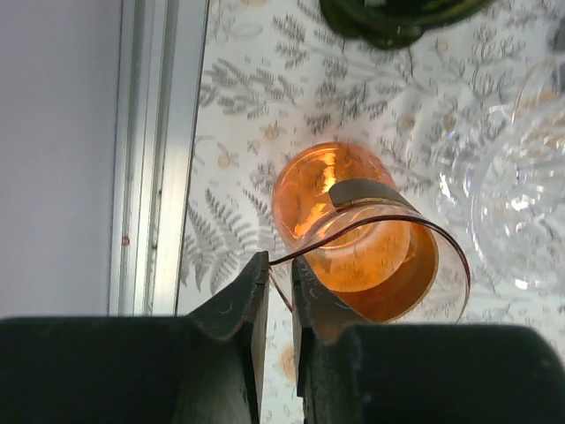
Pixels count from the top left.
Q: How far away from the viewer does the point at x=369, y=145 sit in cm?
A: 25.2
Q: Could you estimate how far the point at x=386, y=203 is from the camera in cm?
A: 17.5
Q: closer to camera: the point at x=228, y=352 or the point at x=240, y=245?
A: point at x=228, y=352
